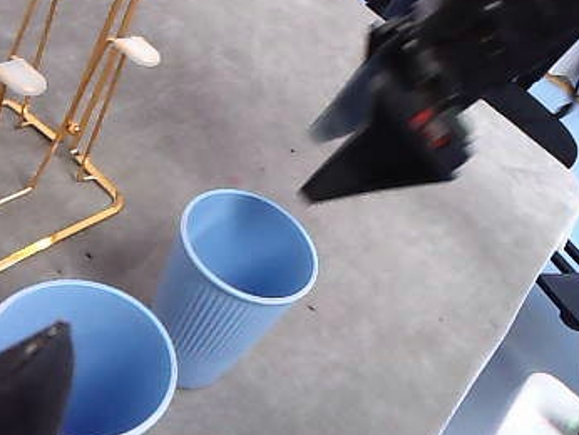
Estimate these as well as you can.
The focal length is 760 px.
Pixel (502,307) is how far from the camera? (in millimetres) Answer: About 686 millimetres from the camera.
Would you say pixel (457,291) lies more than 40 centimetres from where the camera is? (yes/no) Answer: Yes
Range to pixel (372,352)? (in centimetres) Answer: It's 57.3 centimetres away.
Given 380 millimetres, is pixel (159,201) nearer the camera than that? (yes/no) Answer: No
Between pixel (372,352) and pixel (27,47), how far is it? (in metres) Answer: Around 0.379 metres.
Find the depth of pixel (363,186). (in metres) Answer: About 0.406 metres.
